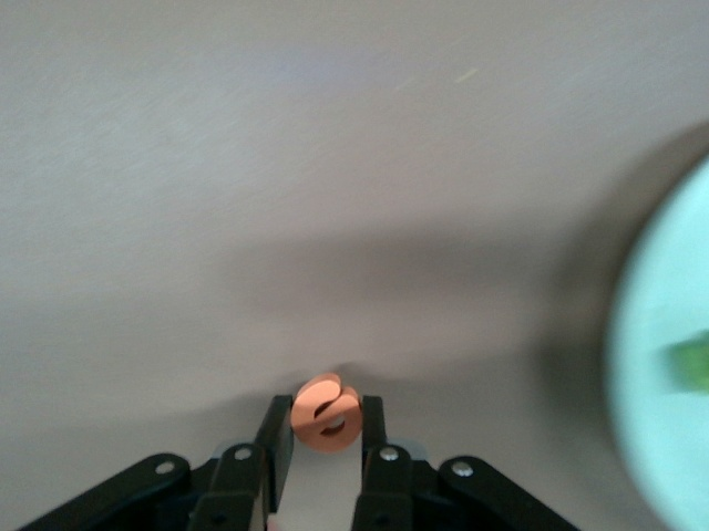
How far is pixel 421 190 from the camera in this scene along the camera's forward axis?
165 millimetres

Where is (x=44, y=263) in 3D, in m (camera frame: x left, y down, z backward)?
(0.120, -0.001, -0.162)

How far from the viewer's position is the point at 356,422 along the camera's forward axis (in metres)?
0.150

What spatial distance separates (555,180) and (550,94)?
0.107ft

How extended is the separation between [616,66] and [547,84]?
0.027 meters

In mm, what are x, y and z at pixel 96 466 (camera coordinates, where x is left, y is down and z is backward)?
(107, 82, -175)

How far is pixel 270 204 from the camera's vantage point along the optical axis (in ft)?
0.536

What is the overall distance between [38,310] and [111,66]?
0.317 feet

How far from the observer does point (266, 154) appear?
6.33 inches

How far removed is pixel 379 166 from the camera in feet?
0.536

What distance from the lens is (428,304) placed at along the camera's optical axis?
17.2cm

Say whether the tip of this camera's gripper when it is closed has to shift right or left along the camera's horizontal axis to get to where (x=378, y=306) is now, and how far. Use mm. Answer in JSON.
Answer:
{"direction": "right", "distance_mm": 19}

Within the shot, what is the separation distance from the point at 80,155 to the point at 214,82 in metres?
0.057

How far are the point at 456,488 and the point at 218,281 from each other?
11.2 cm

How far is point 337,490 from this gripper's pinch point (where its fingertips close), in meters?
0.040

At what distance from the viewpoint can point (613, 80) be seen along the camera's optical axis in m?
0.162

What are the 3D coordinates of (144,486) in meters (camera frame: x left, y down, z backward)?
(0.051, 0.053, -0.103)

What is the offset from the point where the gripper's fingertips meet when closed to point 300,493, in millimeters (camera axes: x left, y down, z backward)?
(13, 37, -17)

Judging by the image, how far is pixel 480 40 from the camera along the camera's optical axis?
15.8 centimetres

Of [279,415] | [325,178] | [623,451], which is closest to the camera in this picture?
[279,415]

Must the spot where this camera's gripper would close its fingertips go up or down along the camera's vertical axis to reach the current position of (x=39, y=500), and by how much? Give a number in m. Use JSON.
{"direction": "down", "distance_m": 0.037}

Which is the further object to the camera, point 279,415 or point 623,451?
point 623,451

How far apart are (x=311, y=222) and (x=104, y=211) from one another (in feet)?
0.257

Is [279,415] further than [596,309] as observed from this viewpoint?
No

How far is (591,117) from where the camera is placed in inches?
6.46

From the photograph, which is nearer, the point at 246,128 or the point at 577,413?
the point at 246,128

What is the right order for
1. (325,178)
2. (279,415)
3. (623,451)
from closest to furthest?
(279,415) < (325,178) < (623,451)
